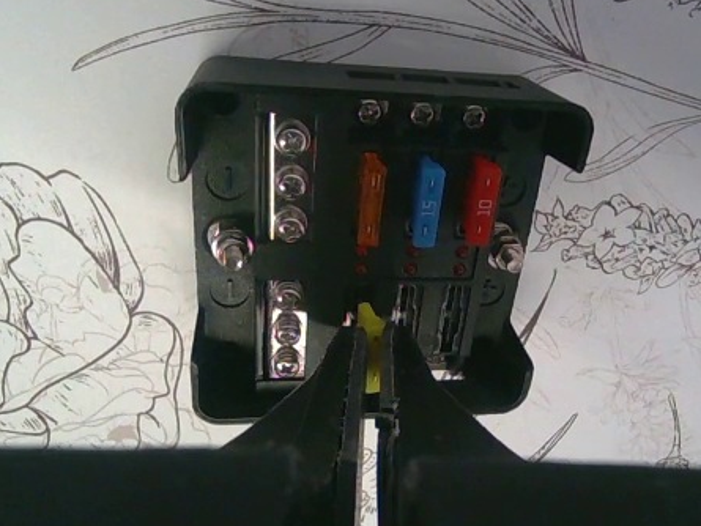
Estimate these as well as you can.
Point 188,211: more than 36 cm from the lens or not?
no
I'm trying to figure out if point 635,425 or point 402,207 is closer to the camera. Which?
Closer: point 402,207
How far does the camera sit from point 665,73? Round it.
It's 16 cm away.
